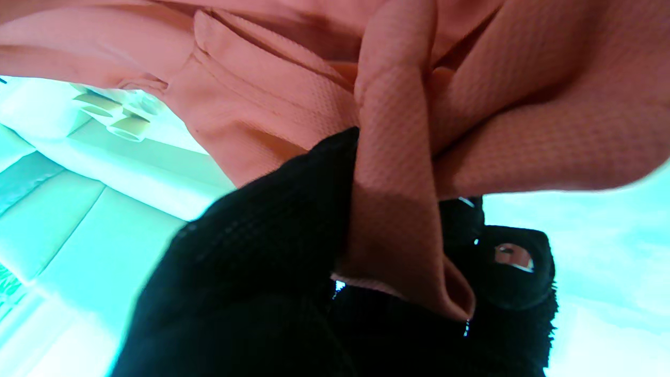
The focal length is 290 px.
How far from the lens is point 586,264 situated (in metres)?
0.259

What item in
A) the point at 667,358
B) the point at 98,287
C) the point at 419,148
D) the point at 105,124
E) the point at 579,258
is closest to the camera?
the point at 419,148

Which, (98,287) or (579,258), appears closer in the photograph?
(579,258)

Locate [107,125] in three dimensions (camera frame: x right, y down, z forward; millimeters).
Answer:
(-555, -153, 712)

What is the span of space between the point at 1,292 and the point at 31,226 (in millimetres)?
126

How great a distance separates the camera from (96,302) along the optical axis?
1.563 ft

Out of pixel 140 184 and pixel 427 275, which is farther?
pixel 140 184

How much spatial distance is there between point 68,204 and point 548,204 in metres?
0.798

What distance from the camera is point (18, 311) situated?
48.3 centimetres

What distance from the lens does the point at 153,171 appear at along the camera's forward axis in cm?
60.5

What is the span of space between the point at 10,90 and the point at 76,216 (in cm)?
61.8

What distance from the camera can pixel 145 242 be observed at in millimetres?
533

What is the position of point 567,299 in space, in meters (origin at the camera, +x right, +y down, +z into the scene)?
(0.276, 0.133, 0.339)

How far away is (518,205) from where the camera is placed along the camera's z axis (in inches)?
9.44

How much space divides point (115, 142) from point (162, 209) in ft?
0.804

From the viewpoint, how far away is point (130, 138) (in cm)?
68.9

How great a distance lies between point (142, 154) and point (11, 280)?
31.5 cm

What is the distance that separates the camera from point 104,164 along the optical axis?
0.632 meters

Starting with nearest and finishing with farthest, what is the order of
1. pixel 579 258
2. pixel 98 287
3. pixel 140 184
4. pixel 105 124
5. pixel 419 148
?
1. pixel 419 148
2. pixel 579 258
3. pixel 98 287
4. pixel 140 184
5. pixel 105 124

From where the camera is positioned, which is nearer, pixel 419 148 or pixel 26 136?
pixel 419 148

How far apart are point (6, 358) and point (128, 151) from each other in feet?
1.355

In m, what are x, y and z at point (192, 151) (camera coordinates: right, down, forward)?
(-0.315, -0.082, 0.644)

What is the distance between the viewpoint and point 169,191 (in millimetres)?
568
